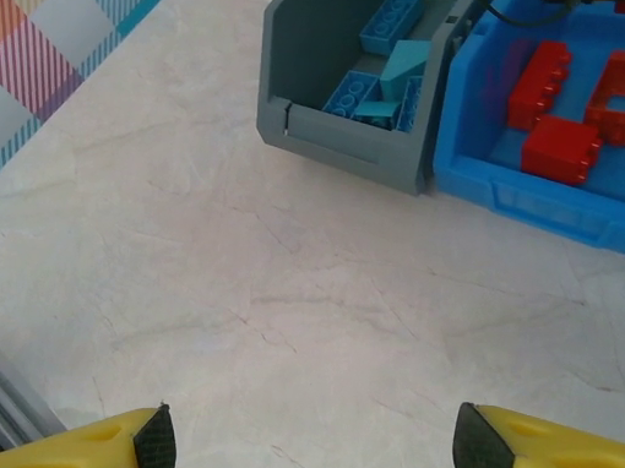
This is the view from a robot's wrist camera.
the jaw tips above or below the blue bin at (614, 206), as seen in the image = below
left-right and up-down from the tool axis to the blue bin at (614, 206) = 17.2 cm to the right, 2.4 cm down
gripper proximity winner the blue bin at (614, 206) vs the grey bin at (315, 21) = the blue bin
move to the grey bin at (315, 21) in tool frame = 0.5 cm to the right, 6.7 cm up, 36.7 cm forward
